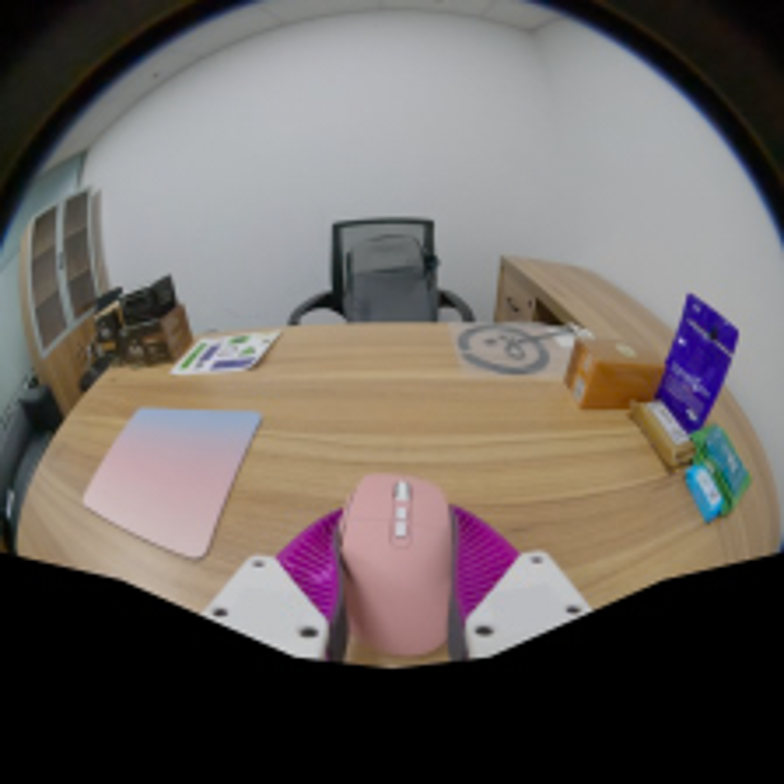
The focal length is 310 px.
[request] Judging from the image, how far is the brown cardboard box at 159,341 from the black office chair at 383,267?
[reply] About 807 mm, straight-line.
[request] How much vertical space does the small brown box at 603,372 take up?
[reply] It stands 77 mm high.
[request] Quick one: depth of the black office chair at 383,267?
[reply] It's 1057 mm away.
